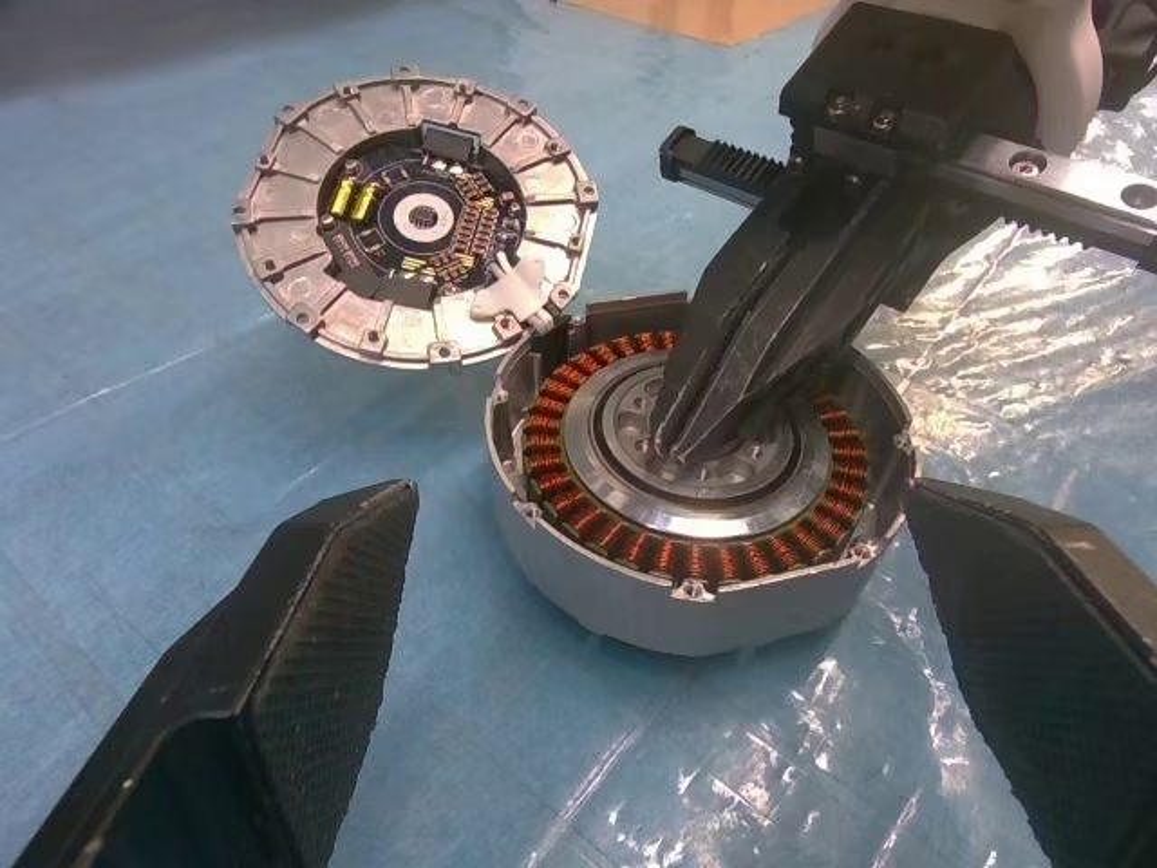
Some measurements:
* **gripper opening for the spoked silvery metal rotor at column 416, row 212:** 0.085 meters
